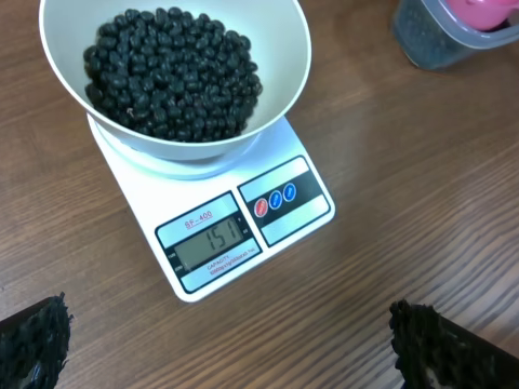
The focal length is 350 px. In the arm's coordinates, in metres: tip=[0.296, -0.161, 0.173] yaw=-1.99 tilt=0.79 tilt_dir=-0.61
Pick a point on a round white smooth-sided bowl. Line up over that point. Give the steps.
Round white smooth-sided bowl: pixel (268, 21)
Where the gripper would land: (192, 311)
Error right in the picture ≈ 0.042 m
Error up in the picture ≈ 0.213 m
Picture right, in the arm's axes = (cos(yaw), sin(yaw)) = (cos(-1.99), sin(-1.99)) = (-0.407, -0.913)
Picture up, in the arm's axes = (-sin(yaw), cos(yaw)) = (0.913, -0.407)
Move = error right * picture right + error up * picture up = 0.042 * (-0.407, -0.913) + 0.213 * (0.913, -0.407) = (0.177, -0.125) m
New position = tip + move = (0.296, -0.161) + (0.177, -0.125) = (0.473, -0.286) m
Distance to move = sqrt(0.177^2 + (-0.125)^2) = 0.217 m
Lined up to begin with (within 0.02 m)? 0.217 >= 0.02, so no
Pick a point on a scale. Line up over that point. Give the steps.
Scale: pixel (225, 206)
Where the gripper would land: (192, 311)
Error right in the picture ≈ 0.020 m
Error up in the picture ≈ 0.078 m
Picture right, in the arm's axes = (cos(yaw), sin(yaw)) = (cos(-1.99), sin(-1.99)) = (-0.407, -0.913)
Picture up, in the arm's axes = (-sin(yaw), cos(yaw)) = (0.913, -0.407)
Move = error right * picture right + error up * picture up = 0.020 * (-0.407, -0.913) + 0.078 * (0.913, -0.407) = (0.063, -0.050) m
New position = tip + move = (0.296, -0.161) + (0.063, -0.050) = (0.359, -0.211) m
Distance to move = sqrt(0.063^2 + (-0.050)^2) = 0.080 m
Lined up to begin with (within 0.02 m)? 0.080 >= 0.02, so no
